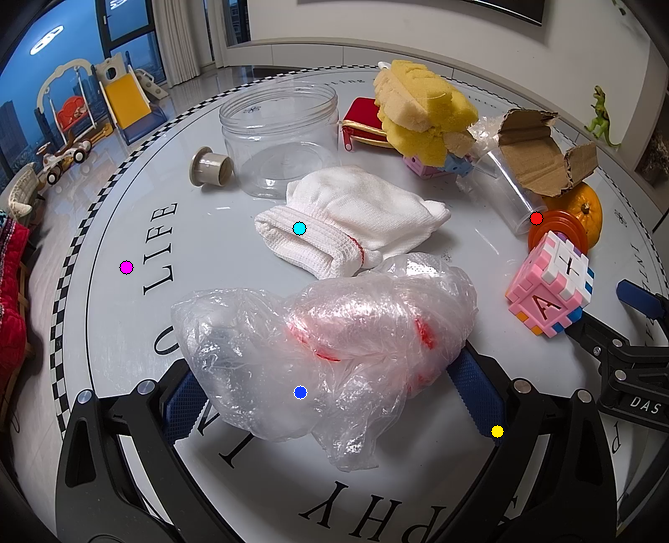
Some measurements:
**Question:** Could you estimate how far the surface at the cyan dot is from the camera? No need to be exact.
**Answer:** around 124 mm

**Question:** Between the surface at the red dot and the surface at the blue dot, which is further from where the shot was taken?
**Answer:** the surface at the red dot

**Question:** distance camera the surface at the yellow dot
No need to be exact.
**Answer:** around 56 mm

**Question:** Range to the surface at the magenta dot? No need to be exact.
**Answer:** around 130 mm

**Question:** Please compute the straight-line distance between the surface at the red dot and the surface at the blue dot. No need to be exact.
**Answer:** around 169 mm

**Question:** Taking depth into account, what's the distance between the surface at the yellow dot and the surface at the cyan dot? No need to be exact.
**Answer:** around 119 mm

